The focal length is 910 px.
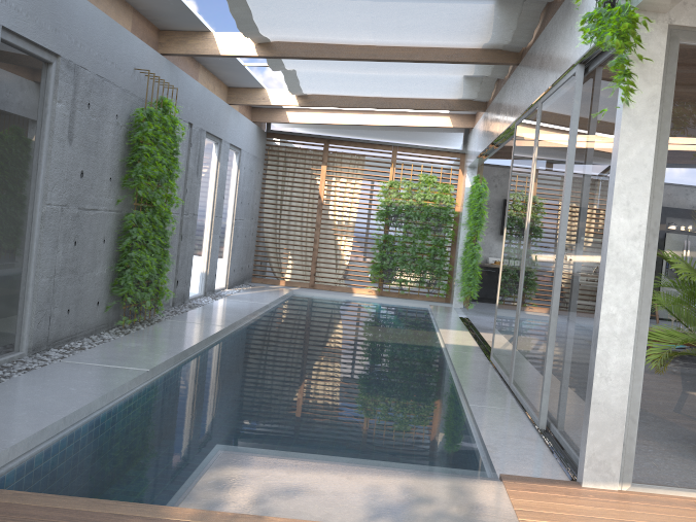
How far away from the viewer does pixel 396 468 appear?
550 cm

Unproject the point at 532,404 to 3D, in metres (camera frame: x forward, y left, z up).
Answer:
(7.15, -1.46, -1.13)

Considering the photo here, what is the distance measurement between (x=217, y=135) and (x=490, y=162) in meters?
8.04

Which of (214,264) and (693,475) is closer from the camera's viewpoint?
(693,475)

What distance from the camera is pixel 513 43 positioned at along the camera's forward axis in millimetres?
9794

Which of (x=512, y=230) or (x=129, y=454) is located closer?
(x=129, y=454)

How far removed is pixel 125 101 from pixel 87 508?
20.0ft

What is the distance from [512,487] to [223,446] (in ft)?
5.90

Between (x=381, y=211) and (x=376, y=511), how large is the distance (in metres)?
14.2

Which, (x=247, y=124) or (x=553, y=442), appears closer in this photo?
(x=553, y=442)

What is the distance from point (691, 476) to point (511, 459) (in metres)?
1.11

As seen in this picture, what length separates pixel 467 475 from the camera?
18.1ft

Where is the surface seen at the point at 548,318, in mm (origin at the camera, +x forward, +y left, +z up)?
(6840, -1517, -437)

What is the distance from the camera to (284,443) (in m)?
5.89

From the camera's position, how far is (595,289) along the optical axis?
5.70 m

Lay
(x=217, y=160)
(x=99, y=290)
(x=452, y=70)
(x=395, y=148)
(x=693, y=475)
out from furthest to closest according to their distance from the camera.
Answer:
(x=395, y=148) → (x=217, y=160) → (x=452, y=70) → (x=99, y=290) → (x=693, y=475)

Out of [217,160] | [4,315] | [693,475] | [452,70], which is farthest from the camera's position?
[217,160]

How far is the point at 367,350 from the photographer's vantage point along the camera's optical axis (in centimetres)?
1064

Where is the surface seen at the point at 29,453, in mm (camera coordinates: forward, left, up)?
(5145, 1736, -1051)

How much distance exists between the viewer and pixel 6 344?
7.39 meters

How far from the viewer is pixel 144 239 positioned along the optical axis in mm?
9783

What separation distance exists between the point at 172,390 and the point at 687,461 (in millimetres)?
3921

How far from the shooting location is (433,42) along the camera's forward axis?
10.2 metres
